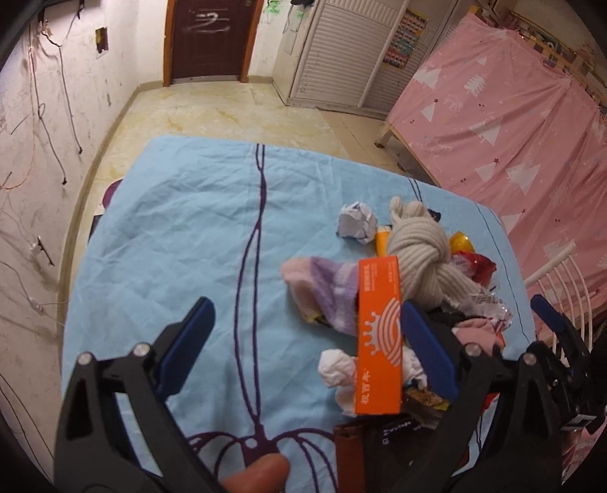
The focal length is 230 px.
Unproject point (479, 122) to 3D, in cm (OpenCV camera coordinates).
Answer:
(108.4, -73.6, 103.3)

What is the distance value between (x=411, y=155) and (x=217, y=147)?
6.192 feet

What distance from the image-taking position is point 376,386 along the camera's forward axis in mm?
99

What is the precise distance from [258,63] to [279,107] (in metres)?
0.73

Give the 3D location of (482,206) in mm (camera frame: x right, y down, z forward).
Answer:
(331, -62, 348)

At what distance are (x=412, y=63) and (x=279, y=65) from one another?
135.9 centimetres

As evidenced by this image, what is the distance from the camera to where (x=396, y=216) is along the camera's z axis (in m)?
0.20

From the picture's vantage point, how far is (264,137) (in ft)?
4.97

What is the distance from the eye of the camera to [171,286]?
143 mm

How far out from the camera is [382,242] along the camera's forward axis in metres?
0.20

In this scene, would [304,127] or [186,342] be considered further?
[304,127]

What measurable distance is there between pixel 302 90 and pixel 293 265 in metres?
2.11

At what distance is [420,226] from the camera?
0.529 ft

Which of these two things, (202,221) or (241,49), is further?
(241,49)

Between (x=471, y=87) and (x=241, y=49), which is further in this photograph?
(x=241, y=49)

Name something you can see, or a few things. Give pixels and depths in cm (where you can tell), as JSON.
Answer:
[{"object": "pink-purple sock", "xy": [326, 292], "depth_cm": 14.0}, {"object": "orange box", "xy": [379, 341], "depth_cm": 11.1}, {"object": "pink curtain", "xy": [511, 124]}, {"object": "light blue sheet", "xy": [197, 212], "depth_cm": 18.0}, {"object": "knotted beige scarf", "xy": [417, 258], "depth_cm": 14.7}]

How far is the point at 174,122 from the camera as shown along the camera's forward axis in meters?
1.39

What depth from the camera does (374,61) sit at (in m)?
1.63
